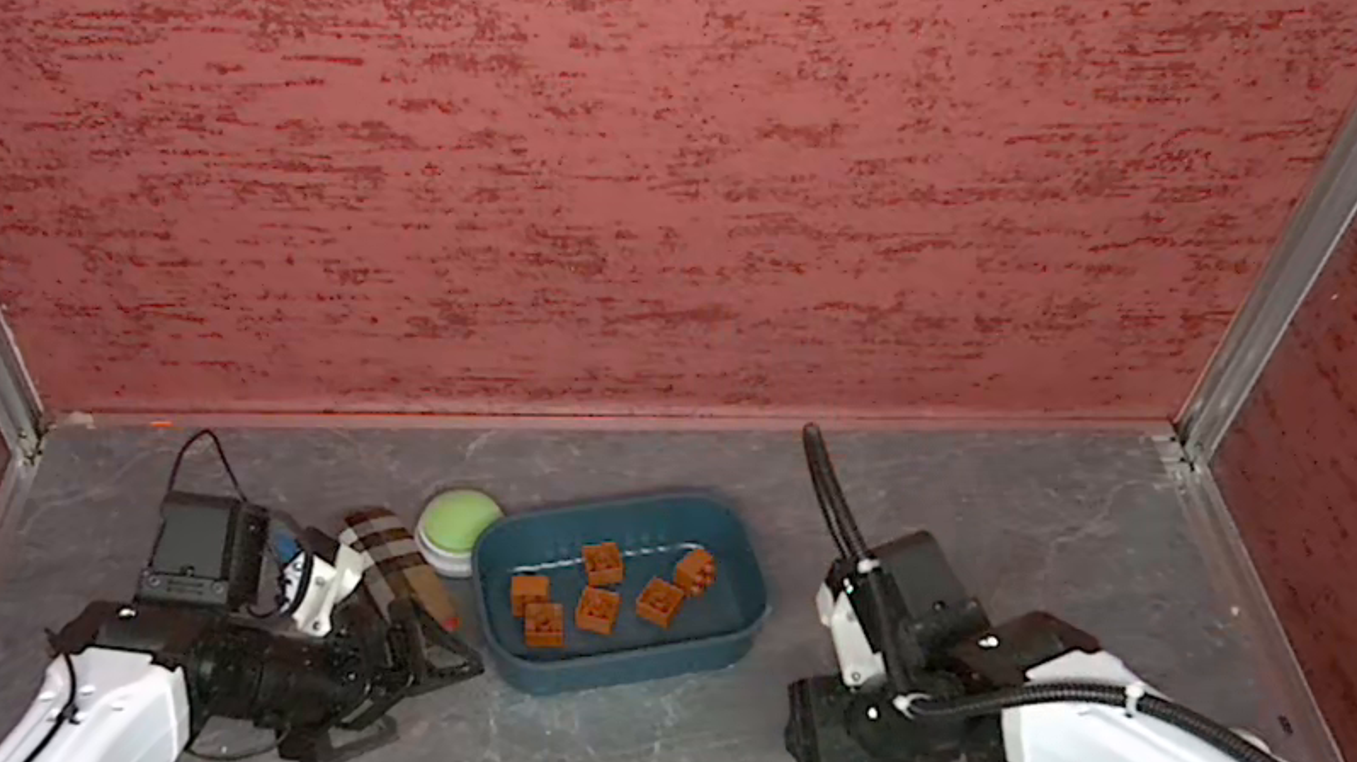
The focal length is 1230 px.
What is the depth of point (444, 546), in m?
1.112
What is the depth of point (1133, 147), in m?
1.044
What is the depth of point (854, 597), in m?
0.757
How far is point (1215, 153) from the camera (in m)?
1.053
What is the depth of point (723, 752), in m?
1.013
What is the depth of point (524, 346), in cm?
120.4
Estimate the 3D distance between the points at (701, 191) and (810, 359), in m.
0.229
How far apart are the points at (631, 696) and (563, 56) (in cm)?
52.1
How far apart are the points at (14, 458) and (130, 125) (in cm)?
42.1
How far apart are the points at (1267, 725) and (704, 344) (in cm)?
60.2
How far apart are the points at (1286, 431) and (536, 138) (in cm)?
75.8
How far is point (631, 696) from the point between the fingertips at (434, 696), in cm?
24.0
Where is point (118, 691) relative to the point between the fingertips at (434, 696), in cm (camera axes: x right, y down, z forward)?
-12.3, -3.7, -27.0
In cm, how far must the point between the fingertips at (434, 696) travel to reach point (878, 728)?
29.9
